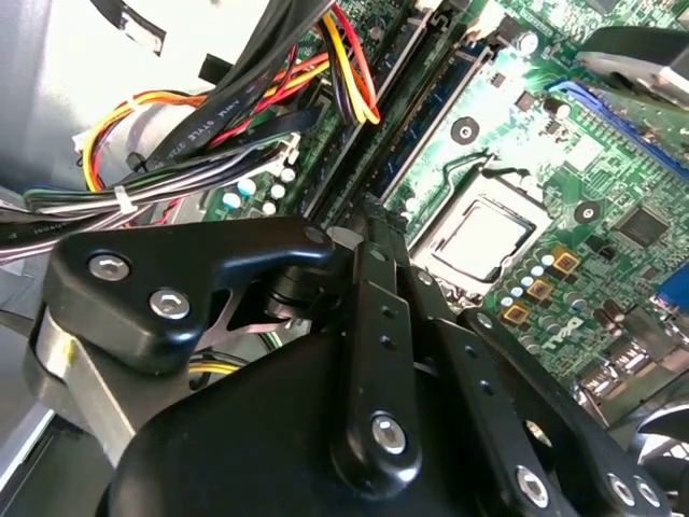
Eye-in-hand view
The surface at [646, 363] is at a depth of 24 cm.
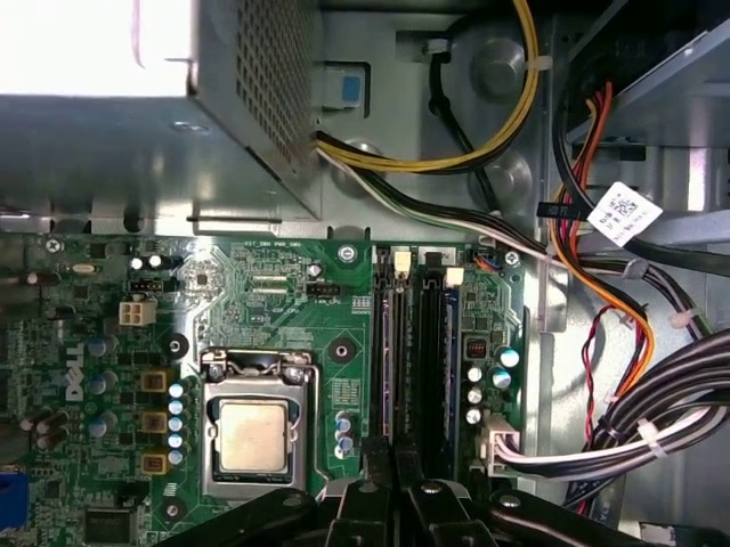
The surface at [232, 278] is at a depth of 20 cm.
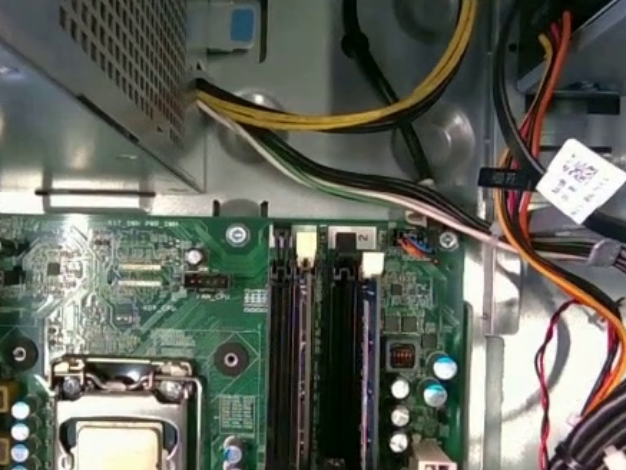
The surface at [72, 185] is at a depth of 19 cm.
